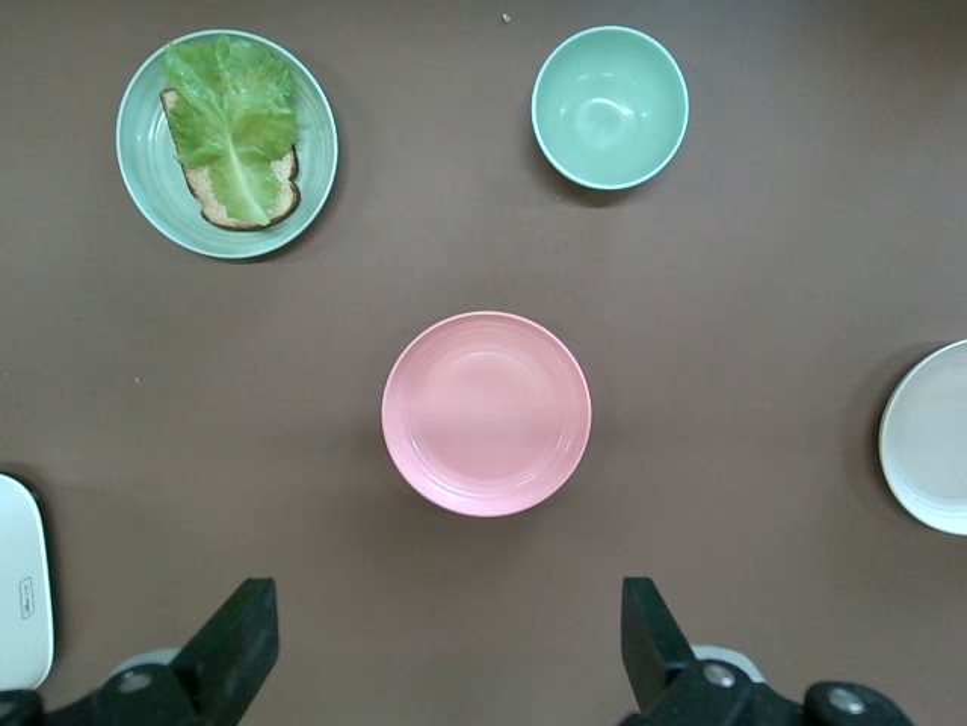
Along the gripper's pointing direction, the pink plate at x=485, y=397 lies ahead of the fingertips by 413 millimetres.
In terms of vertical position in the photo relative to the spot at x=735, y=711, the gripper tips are further up.
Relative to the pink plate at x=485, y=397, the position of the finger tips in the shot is lower.
